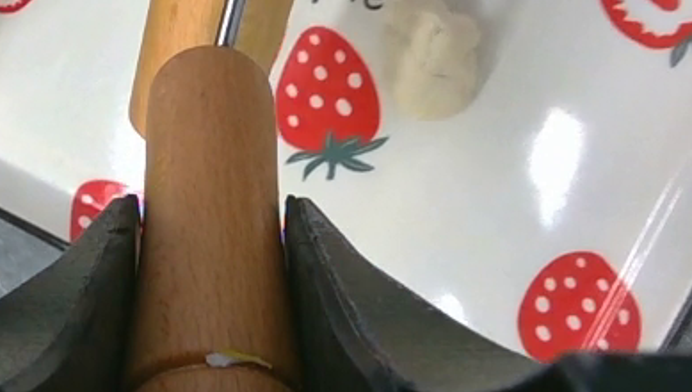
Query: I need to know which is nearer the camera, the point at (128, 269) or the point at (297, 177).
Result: the point at (128, 269)
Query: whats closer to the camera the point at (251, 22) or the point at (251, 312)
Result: the point at (251, 312)
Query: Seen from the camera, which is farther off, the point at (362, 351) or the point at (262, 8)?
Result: the point at (262, 8)
